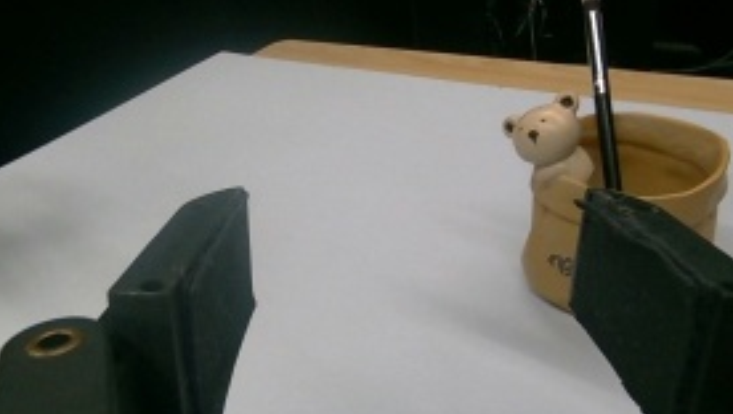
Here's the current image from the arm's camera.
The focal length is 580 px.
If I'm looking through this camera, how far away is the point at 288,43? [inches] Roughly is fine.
30
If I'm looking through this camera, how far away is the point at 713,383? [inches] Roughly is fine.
3
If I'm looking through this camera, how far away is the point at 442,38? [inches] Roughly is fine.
65
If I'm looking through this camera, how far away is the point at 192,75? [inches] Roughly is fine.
27
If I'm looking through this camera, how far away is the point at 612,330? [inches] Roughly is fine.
4
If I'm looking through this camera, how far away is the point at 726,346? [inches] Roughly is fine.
3
